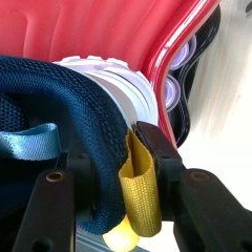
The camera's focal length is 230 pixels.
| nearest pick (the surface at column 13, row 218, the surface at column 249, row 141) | surface at column 13, row 218 |
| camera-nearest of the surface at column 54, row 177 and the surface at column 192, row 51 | surface at column 54, row 177 |
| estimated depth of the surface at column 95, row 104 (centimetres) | 9 |
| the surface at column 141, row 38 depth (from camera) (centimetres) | 18 |
